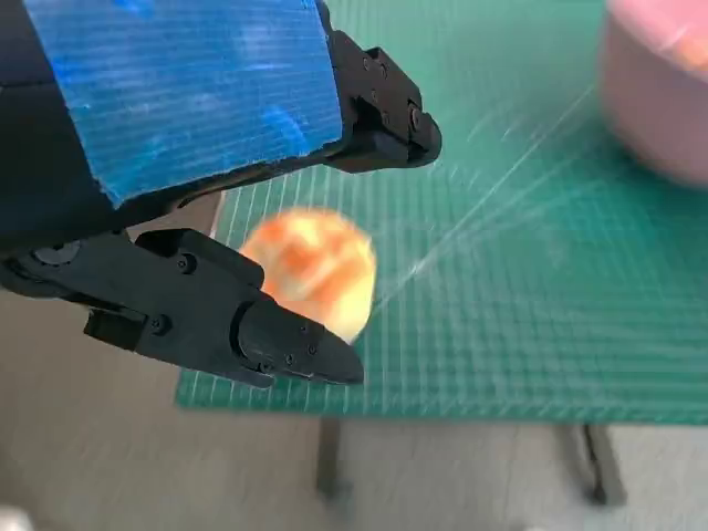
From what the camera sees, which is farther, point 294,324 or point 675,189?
point 675,189

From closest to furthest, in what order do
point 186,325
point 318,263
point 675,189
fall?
1. point 186,325
2. point 318,263
3. point 675,189

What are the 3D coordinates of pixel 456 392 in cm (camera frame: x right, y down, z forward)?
(5.1, 6.1, 21.3)

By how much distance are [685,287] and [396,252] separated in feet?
0.540

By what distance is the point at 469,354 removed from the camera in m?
0.223

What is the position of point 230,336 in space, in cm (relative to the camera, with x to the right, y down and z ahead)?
(-2.6, 1.5, 9.2)

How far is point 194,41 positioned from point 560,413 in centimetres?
21.8

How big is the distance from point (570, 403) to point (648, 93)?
18.6 centimetres

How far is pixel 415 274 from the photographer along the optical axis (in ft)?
0.813

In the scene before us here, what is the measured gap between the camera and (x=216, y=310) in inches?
3.51

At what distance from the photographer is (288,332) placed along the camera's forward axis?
0.335 ft

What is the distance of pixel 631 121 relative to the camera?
276 mm

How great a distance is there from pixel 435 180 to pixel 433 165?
14mm

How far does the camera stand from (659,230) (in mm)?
264

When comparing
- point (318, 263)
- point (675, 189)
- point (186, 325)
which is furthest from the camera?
point (675, 189)

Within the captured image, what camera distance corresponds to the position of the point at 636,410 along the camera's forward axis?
0.681 ft

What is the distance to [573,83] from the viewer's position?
340 millimetres

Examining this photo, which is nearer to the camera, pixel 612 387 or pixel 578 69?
pixel 612 387

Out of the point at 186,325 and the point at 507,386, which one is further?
the point at 507,386

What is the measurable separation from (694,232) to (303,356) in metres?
0.276

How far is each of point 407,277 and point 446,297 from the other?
0.080 feet

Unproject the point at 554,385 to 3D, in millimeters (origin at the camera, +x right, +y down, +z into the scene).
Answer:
(100, 58, 214)

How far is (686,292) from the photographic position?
9.51 inches
